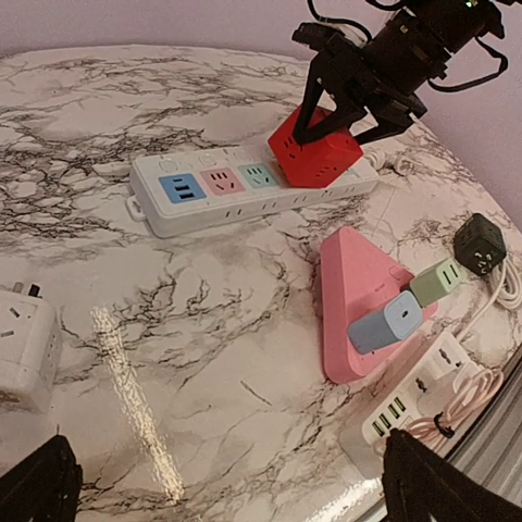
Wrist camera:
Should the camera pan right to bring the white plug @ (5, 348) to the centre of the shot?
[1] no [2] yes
[1] no
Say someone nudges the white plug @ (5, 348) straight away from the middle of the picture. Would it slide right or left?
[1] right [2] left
[2] left
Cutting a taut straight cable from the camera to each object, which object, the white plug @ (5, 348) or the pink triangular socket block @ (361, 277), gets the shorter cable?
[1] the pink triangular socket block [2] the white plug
[2] the white plug
